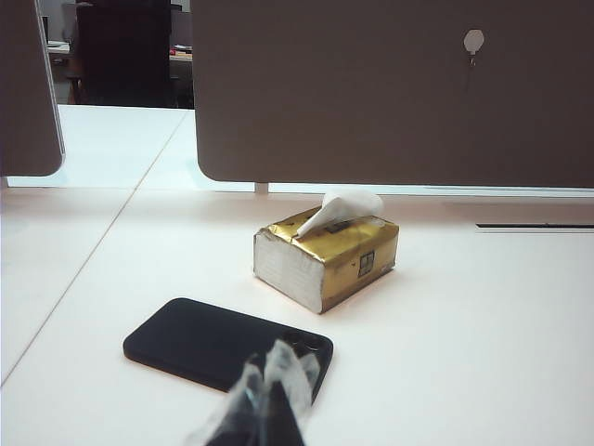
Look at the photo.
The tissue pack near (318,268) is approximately 90 millimeters in width.
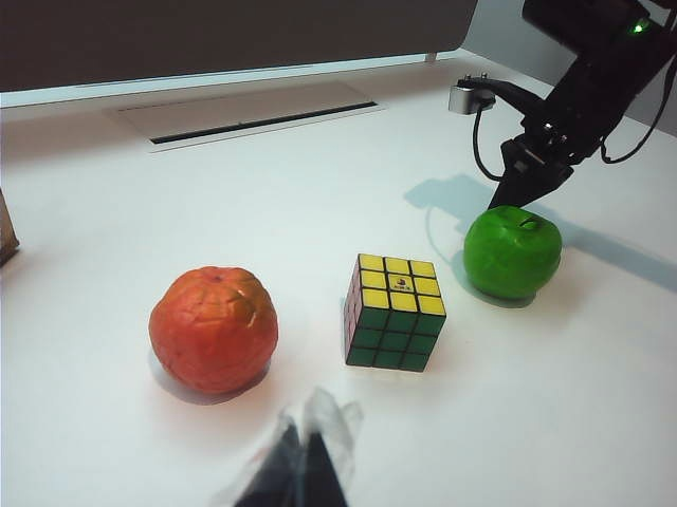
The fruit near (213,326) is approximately 72 millimeters in width.
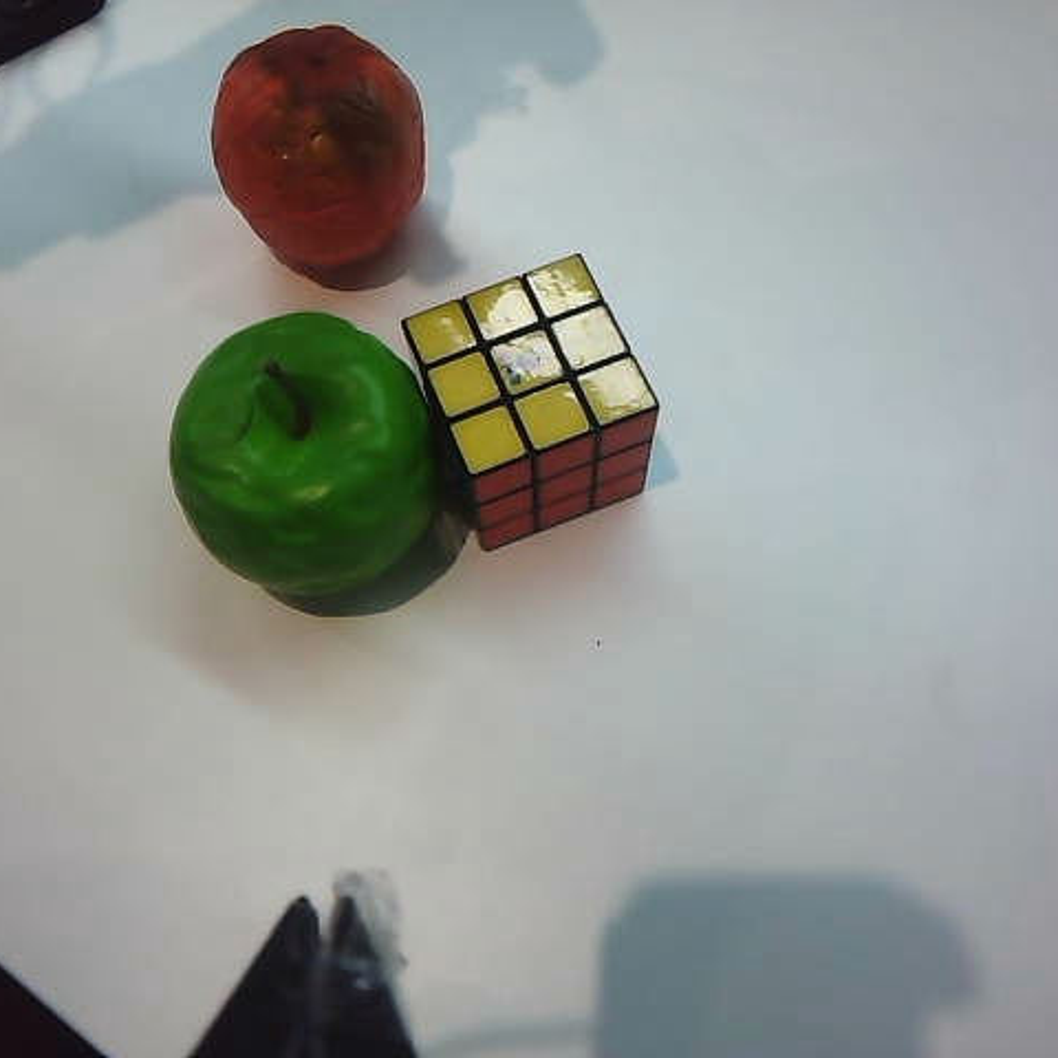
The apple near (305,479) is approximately 73 millimeters in width.
